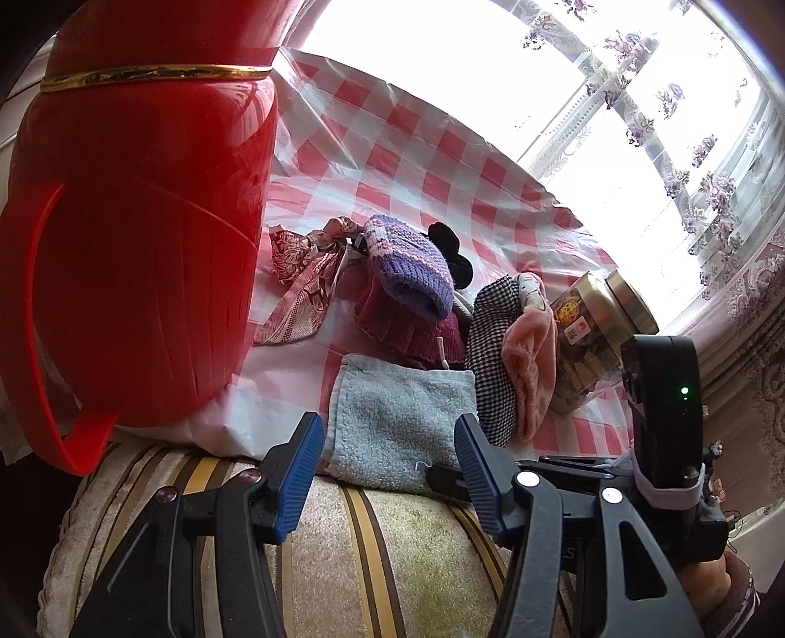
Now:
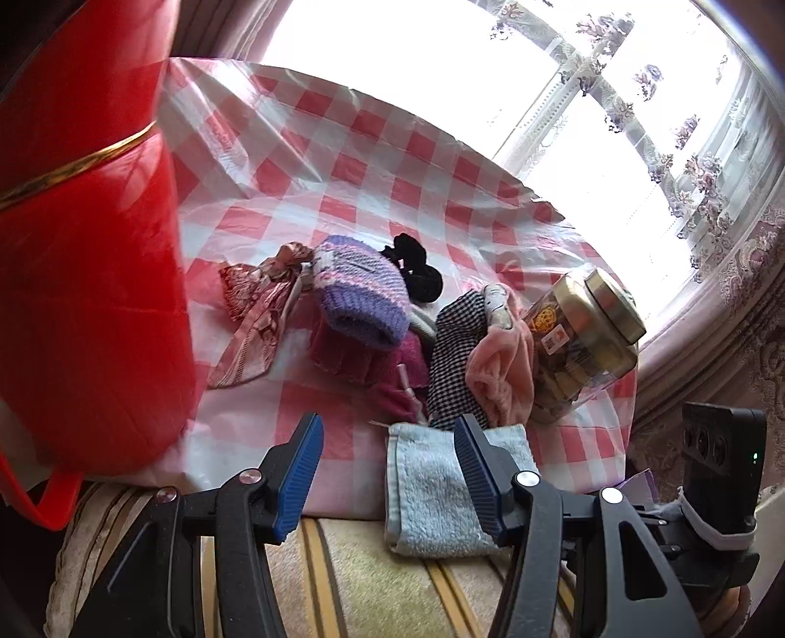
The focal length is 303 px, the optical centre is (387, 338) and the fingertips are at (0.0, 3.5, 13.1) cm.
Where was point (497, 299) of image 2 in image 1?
[531, 284]
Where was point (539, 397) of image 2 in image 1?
[559, 386]
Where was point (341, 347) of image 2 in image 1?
[388, 317]
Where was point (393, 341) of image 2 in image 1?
[441, 313]
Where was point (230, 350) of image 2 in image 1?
[279, 309]
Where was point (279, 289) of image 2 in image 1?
[328, 258]
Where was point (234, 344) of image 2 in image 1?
[284, 304]
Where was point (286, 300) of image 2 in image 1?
[336, 268]
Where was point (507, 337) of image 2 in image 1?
[541, 317]
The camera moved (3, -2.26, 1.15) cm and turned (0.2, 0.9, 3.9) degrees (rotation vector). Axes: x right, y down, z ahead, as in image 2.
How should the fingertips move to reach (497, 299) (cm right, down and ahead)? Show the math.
In image 1: (531, 284)
Lens distortion: too large to triangulate
Depth ≈ 23.5 cm
Right of the camera ≈ 9.0 cm
Down from the camera ≈ -3.2 cm
From the fingertips = (right, down, depth) - fingertips = (9.0, -3.2, 23.5) - (0.0, 3.5, 13.1) = (9.0, -6.7, 10.4) cm
Between the fingers? no
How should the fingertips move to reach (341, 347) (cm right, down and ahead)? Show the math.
In image 1: (388, 317)
Lens distortion: small
Without the rotation = (388, 317) rotated by (-0.2, -0.9, -3.9) degrees = (382, 318)
Parallax in x = 382 - 341 = 41 px
Pixels from centre = 382 - 387 = -5 px
Depth = (focal length * move right - pixels from centre * move ahead) / parallax = (303 * 3 - (-5) * 1.15) / 41 = (909 - (-5.75)) / 41 = 914.75 / 41 = 22.3 cm
Right of the camera = (x - centre x) * depth / focal length = (341 - 387) * 22.3 / 303 = -3.4 cm
Down from the camera = (y - centre y) * depth / focal length = (347 - 338) * 22.3 / 303 = 0.7 cm
From the fingertips = (right, down, depth) - fingertips = (-3.4, 0.7, 22.3) - (0.0, 3.5, 13.1) = (-3.4, -2.8, 9.2) cm
Between the fingers? no
